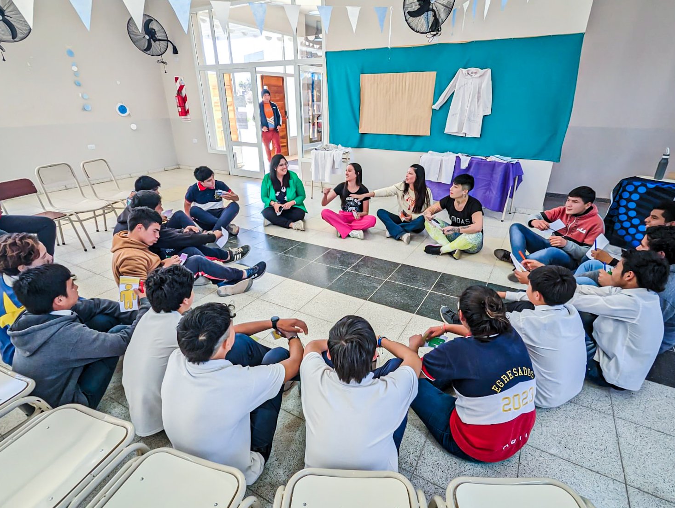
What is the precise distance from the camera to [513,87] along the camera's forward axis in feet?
14.6

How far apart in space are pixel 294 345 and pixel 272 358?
0.13 m

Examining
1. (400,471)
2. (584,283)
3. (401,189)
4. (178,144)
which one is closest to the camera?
(400,471)

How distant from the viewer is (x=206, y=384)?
3.77 feet

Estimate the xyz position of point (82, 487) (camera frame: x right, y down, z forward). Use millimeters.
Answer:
(-770, 704, 1012)

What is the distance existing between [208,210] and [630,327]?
150 inches

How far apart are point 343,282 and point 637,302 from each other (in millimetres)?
2012

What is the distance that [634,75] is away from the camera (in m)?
4.78

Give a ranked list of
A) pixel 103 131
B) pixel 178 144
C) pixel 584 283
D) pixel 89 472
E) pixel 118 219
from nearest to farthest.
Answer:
pixel 89 472, pixel 584 283, pixel 118 219, pixel 103 131, pixel 178 144

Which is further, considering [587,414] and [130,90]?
[130,90]

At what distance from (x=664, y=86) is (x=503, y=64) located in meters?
2.31

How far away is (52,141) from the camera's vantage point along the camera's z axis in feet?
19.4

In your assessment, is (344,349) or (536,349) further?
(536,349)

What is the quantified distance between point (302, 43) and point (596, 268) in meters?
5.81

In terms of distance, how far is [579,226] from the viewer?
289 centimetres

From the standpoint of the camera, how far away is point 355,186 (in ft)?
13.4

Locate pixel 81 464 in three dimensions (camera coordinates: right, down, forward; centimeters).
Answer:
(-82, 67, 107)

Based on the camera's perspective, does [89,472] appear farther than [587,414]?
No

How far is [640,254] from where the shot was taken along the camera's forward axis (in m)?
1.70

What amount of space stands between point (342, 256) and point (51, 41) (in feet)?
20.6

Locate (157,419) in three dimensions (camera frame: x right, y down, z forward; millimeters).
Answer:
(-838, 774, 1570)

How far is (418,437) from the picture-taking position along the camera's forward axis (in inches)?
65.6

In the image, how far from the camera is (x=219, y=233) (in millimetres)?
3132
